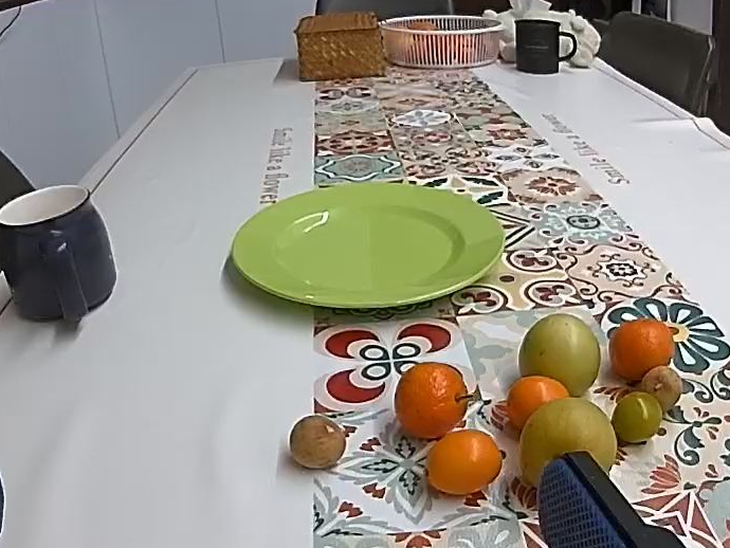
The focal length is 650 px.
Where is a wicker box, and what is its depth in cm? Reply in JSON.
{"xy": [332, 47], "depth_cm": 112.1}
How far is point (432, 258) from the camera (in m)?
0.501
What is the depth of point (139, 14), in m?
2.120
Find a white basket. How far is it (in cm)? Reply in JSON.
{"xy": [415, 41], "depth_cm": 115.4}
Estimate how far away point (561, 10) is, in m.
2.343
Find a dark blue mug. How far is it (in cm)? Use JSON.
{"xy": [56, 252], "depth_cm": 44.6}
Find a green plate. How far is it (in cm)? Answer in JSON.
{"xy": [350, 247], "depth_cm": 53.5}
